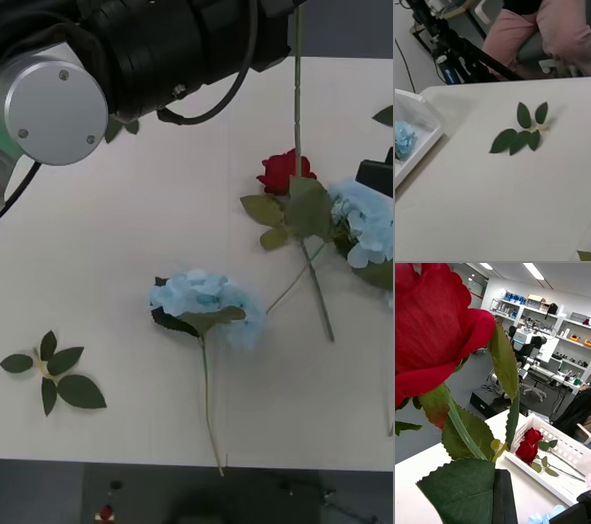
- What's the distance to the surface at column 543, row 21 from the camera position?
- ~53.9 inches
- So how far away from us is the surface at column 520, row 55 in this picture?
- ~61.1 inches
- depth of the surface at column 485, row 62
- ~47.2 inches
